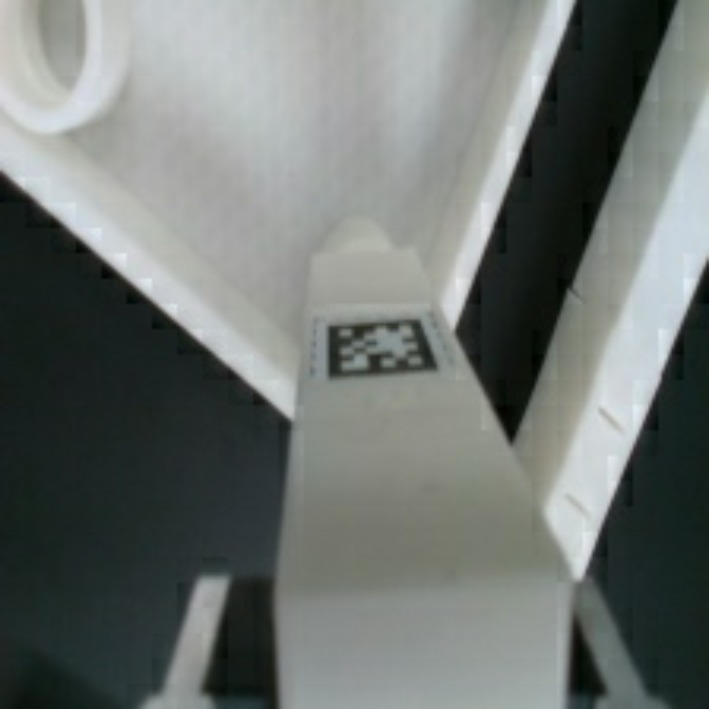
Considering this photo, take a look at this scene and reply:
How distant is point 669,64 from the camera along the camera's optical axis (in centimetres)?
17.1

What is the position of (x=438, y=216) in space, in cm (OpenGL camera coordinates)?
(2.8, 2.7, -17.9)

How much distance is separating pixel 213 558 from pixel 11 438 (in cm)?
7.5

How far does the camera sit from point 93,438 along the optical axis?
0.183 metres

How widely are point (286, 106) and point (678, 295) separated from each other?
0.437ft

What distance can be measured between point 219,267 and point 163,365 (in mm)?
30

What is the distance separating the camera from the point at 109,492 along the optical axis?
187 millimetres

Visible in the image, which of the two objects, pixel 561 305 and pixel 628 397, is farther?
pixel 561 305

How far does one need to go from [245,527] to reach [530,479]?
0.109 meters

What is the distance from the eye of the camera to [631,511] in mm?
211

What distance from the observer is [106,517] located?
0.619 ft

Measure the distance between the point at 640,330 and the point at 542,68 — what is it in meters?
0.059

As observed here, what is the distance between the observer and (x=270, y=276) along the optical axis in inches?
6.97

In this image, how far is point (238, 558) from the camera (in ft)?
0.649

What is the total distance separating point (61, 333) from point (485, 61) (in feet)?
0.512

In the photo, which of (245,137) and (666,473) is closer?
(245,137)

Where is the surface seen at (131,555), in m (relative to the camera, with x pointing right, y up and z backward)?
(-0.088, -0.045, -0.193)

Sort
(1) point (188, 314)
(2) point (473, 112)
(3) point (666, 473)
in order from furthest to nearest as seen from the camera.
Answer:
(3) point (666, 473) > (2) point (473, 112) > (1) point (188, 314)

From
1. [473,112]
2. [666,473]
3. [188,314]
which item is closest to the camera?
[188,314]

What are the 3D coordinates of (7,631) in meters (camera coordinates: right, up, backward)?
(-0.136, -0.062, -0.193)

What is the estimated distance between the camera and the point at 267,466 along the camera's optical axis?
19.2 centimetres

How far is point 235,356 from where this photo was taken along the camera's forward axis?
0.508ft
